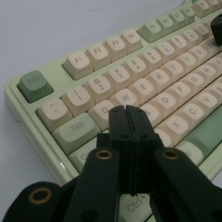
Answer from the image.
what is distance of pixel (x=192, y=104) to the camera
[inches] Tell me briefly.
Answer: From the viewpoint of this photo, pixel (x=192, y=104) is 6.0 inches away.
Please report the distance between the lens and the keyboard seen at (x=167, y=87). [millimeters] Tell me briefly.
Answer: The z-distance from the camera to the keyboard seen at (x=167, y=87) is 166 millimeters.
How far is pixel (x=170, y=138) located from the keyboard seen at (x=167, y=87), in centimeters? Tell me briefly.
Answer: The Euclidean distance from pixel (x=170, y=138) to the keyboard seen at (x=167, y=87) measures 4.9 centimeters.
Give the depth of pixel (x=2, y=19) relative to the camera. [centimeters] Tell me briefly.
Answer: Pixel (x=2, y=19) sits 23.5 centimeters from the camera.
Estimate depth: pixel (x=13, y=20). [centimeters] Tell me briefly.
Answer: The estimated depth of pixel (x=13, y=20) from the camera is 23.7 centimeters.
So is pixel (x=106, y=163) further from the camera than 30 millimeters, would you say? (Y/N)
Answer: Y
